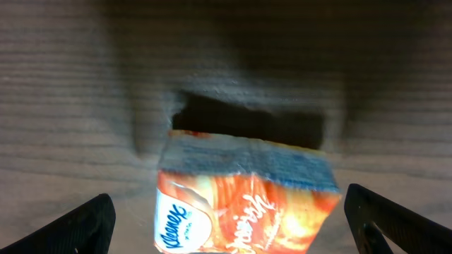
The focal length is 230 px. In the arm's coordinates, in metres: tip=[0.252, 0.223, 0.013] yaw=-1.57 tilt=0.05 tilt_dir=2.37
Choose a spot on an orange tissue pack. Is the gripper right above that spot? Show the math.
Orange tissue pack: at (243, 197)
Going straight down, the gripper lands at: (223, 210)
Offset right in the image ≈ 0.008 m
Offset up in the image ≈ 0.012 m
Image right, in the arm's axes = (cos(yaw), sin(yaw)) = (cos(-1.57), sin(-1.57)) = (0.001, -1.000)
Image up, in the arm's axes = (-sin(yaw), cos(yaw)) = (1.000, 0.001)
Move = offset right × image right + offset up × image up = 0.008 × (0.001, -1.000) + 0.012 × (1.000, 0.001) = (0.012, -0.008) m
Target = tip + move = (0.252, 0.223) + (0.012, -0.008) = (0.264, 0.215) m
Distance to move = √(0.012² + (-0.008)²) = 0.014 m
Lined up (within 0.02 m)? 0.014 < 0.02, so yes
